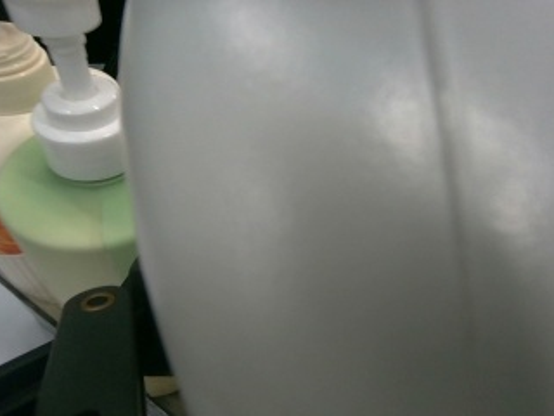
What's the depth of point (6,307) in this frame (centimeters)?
29.6
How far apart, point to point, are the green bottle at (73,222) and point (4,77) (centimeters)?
7.9
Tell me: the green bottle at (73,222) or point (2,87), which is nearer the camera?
green bottle at (73,222)
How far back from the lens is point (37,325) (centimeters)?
28.9
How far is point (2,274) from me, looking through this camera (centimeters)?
23.2
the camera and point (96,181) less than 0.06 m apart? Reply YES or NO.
NO
